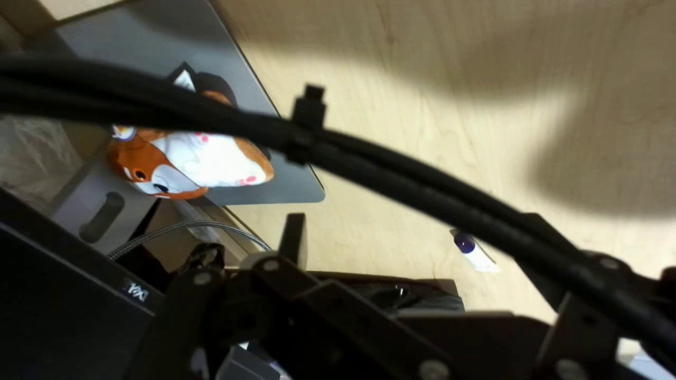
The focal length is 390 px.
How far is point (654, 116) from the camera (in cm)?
26.3
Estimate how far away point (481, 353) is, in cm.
8.4
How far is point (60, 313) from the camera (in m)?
0.235
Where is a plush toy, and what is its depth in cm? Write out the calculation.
Position in the image: (175, 164)
Edge pixels: (108, 158), (273, 173)
Apparent span = sqrt((273 - 108)^2 + (173 - 158)^2) = 166 px
Physical span ≈ 13.6 cm
Distance = focal length * physical span / apparent span = 390 * 13.6 / 166 = 32.0 cm
